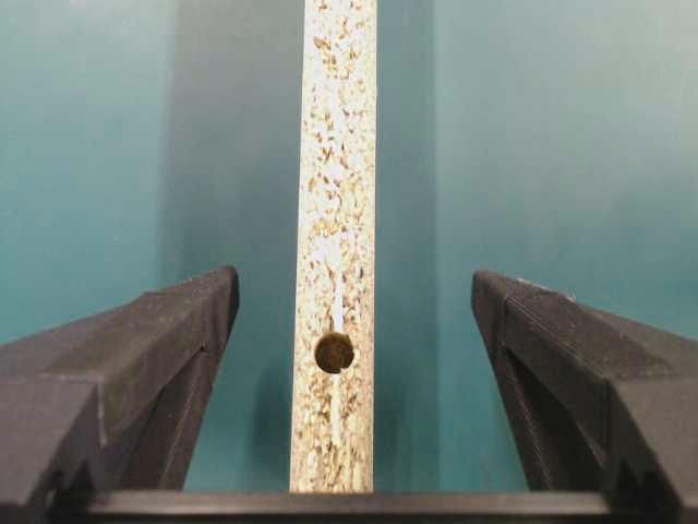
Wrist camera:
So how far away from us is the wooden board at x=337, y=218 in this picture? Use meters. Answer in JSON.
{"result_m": 0.138}
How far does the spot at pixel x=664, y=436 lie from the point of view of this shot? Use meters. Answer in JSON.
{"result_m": 0.082}
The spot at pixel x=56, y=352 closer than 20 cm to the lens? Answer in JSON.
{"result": true}
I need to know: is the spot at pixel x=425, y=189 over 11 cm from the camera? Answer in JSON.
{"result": true}
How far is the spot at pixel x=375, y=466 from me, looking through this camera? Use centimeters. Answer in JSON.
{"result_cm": 17.9}
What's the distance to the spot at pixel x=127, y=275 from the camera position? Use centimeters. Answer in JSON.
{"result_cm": 18.5}
